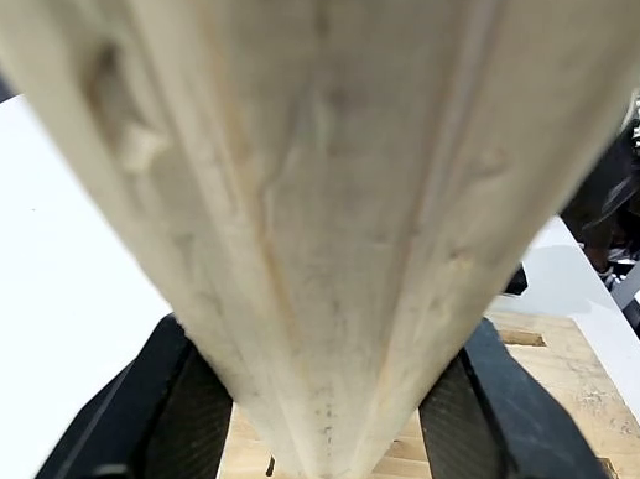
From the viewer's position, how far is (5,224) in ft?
1.19

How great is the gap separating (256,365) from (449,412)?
0.04 metres

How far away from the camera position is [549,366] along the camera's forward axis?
238 mm

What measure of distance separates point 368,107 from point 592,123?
2.6 centimetres

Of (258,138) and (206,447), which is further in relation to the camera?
(206,447)

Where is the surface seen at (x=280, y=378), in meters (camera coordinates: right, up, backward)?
(-0.007, -0.025, -0.066)

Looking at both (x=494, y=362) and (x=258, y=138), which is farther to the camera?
(x=494, y=362)

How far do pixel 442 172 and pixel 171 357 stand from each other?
55mm

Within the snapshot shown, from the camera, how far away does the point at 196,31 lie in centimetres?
3.7

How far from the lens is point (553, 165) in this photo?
0.04 m

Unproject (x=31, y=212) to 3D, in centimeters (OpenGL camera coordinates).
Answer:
(-28.1, 2.6, -38.1)

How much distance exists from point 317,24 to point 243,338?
4.5cm

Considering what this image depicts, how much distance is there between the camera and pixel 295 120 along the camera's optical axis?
40 mm

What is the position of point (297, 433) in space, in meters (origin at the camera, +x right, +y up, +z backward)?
(-0.005, -0.046, -0.086)

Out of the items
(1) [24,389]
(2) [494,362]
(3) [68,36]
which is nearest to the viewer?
(3) [68,36]

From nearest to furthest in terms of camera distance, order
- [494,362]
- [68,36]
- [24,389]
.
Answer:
[68,36], [494,362], [24,389]

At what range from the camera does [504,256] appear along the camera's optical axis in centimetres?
5.1

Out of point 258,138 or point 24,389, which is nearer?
point 258,138

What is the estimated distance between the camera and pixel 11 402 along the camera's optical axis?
23.1cm

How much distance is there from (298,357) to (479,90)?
45 millimetres

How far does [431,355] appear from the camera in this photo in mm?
62

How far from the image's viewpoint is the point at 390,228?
1.83 inches
